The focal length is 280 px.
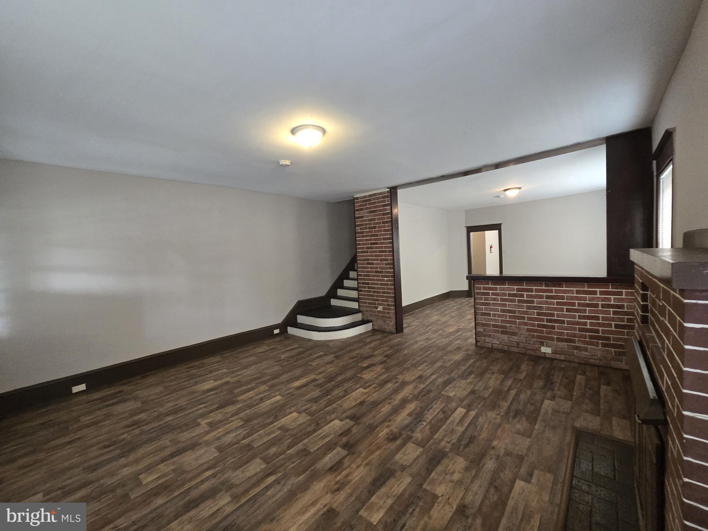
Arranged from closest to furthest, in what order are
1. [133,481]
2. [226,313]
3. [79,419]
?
[133,481], [79,419], [226,313]

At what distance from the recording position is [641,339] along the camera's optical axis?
71.6 inches

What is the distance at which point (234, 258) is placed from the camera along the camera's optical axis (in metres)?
4.46

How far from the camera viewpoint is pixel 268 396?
289cm

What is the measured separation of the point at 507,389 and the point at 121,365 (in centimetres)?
436

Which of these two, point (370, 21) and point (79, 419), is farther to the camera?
point (79, 419)

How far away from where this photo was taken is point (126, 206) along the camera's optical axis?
11.3 feet

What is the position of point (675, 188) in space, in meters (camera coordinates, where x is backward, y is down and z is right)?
(-1.84, -0.50, 2.12)

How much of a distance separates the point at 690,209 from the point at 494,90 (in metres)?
1.31

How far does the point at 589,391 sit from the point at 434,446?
173 cm

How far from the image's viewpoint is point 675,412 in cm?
85

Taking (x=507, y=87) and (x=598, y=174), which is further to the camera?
(x=598, y=174)

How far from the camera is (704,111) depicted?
132 cm

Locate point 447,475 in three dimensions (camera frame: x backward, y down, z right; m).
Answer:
(-1.74, 1.30, 0.58)

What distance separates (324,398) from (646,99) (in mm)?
3599

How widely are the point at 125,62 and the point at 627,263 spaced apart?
4252 millimetres

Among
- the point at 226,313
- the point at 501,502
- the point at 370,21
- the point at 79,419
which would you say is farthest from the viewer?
the point at 226,313

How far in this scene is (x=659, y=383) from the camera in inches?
44.8

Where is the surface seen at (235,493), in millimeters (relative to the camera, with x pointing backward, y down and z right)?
(-1694, 1378, -714)

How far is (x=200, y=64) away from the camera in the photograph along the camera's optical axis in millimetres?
1494

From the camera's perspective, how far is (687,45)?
147 cm

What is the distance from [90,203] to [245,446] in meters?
3.22

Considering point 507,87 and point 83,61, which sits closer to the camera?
point 83,61
